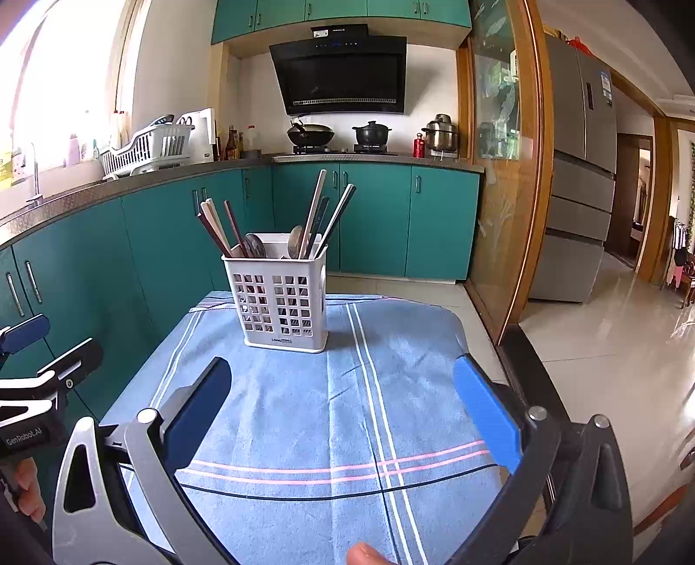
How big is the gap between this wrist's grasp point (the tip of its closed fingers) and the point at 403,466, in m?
0.20

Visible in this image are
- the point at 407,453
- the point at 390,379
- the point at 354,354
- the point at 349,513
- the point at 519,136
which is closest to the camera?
the point at 349,513

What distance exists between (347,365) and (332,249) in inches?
53.65

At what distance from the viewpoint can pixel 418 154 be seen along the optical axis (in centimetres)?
175.8

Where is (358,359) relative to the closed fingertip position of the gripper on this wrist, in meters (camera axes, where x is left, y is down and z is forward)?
(-0.021, 0.079, 0.264)

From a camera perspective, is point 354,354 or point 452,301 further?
point 452,301

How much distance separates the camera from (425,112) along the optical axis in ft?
5.47

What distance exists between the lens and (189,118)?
2.551ft

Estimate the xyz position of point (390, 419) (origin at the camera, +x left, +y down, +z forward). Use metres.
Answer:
(-0.057, 0.168, 0.296)

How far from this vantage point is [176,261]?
0.80 m

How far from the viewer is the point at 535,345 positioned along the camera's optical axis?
3.650ft

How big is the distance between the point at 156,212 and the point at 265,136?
1.52m

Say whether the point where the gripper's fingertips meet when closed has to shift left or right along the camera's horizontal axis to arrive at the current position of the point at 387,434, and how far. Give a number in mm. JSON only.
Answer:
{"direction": "right", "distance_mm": 50}

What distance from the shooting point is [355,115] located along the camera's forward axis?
5.692ft

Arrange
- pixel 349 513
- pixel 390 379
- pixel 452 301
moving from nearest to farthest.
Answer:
pixel 349 513
pixel 390 379
pixel 452 301

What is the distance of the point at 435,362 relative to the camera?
0.38 meters

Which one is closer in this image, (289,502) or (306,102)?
(289,502)

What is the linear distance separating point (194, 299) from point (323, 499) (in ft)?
3.03

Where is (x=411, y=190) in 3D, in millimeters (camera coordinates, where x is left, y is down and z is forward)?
(-398, -542, 1473)

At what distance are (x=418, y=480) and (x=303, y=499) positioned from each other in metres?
0.12

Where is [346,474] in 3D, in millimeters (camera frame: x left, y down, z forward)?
(-3, 201, 228)

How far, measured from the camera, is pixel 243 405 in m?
0.31

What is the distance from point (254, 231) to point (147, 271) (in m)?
0.78

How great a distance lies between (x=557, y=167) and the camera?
3.587ft

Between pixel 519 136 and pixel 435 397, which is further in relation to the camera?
pixel 519 136

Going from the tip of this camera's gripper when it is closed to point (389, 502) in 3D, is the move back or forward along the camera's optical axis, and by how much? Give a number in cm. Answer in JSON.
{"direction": "forward", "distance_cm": 6.5}

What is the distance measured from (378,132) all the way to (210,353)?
1.63 meters
